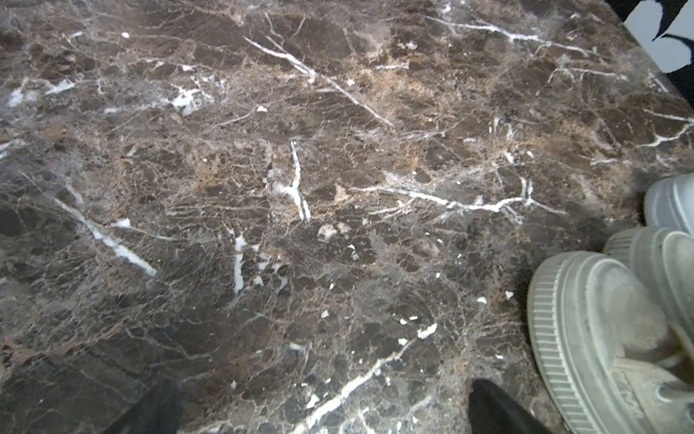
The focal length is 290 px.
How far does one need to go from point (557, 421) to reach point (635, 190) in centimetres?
28.6

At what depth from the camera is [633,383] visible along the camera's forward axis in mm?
208

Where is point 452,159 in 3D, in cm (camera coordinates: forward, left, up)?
(30.9, -10.4, 5.3)

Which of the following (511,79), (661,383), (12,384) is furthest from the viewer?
(511,79)

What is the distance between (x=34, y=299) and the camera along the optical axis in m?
0.157

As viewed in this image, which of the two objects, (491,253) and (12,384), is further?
(491,253)

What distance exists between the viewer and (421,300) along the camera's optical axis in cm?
23.5

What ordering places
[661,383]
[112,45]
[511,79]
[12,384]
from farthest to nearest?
[511,79] > [112,45] > [661,383] > [12,384]

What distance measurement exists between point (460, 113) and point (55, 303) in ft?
1.250

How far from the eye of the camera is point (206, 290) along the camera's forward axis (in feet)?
0.619

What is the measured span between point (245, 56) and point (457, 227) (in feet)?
0.817

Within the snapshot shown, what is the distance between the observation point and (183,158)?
0.221m

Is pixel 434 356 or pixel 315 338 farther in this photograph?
pixel 434 356

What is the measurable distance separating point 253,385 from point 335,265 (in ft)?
0.307

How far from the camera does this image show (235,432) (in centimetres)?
16.3

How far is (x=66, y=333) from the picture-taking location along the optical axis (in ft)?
0.509

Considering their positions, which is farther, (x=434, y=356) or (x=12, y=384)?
(x=434, y=356)

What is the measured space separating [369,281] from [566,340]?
0.145m

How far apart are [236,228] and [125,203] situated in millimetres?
78

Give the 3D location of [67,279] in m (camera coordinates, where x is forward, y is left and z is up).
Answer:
(0.166, 0.173, -0.036)

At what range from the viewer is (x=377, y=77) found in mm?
326

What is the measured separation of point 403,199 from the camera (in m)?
0.270

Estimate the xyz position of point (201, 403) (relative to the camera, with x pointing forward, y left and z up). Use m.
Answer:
(0.163, 0.086, -0.103)
